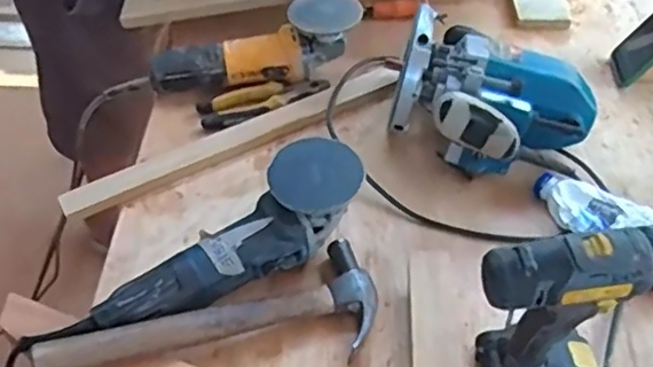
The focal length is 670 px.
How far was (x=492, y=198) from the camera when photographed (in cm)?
80.0

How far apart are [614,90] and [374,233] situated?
43.6 centimetres

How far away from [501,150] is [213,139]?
0.35 m

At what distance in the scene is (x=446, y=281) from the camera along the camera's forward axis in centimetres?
68.5

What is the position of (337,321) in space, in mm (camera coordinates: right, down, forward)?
(11, 140, 685)

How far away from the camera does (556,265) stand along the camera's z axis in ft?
1.63

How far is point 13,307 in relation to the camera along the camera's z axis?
2.188 feet

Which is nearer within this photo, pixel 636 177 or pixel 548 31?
pixel 636 177

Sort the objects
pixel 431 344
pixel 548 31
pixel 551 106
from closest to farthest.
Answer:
pixel 431 344 → pixel 551 106 → pixel 548 31

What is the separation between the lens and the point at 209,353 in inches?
26.08

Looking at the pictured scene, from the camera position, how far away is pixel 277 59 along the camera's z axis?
90.9 centimetres

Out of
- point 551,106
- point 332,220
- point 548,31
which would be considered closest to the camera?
point 332,220

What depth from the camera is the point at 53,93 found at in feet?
3.63

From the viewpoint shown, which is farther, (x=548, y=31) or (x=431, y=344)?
(x=548, y=31)

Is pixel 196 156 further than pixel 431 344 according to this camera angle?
Yes

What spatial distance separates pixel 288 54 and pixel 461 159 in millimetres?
276

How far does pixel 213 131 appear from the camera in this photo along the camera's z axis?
0.88 metres

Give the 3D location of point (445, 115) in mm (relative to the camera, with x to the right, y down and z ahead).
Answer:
(128, -74, 729)

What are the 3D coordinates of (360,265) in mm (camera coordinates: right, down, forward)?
(37, 90, 743)

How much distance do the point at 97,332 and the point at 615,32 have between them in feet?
2.78

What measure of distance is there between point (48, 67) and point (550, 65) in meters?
0.77

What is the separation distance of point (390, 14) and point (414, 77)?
0.30 metres

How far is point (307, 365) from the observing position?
0.66 m
